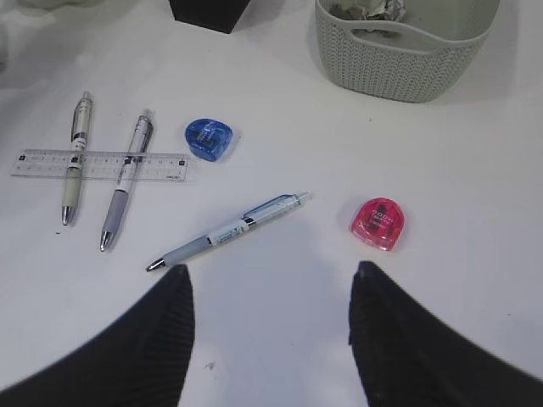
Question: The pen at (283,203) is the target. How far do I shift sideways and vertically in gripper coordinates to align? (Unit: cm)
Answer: right: 1.7 centimetres, down: 8.7 centimetres

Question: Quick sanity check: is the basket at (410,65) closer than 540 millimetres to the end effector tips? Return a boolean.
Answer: true

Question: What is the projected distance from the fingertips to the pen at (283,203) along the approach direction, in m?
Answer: 0.219 metres

